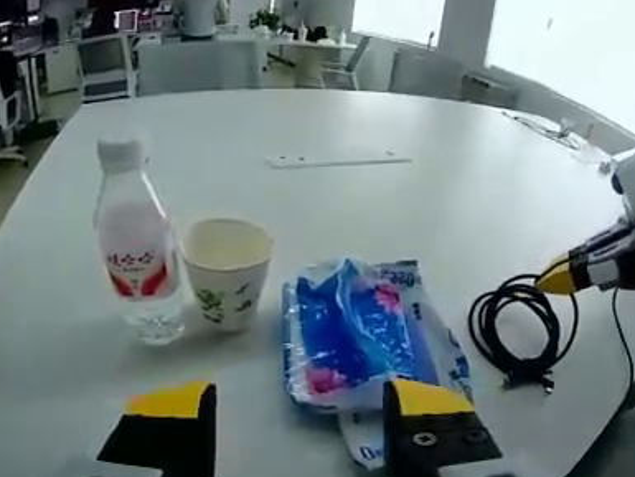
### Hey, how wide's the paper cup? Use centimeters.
5.9 cm.

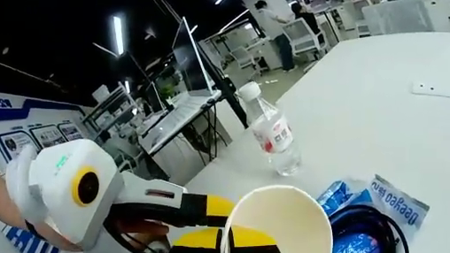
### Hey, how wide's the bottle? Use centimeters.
5.5 cm.

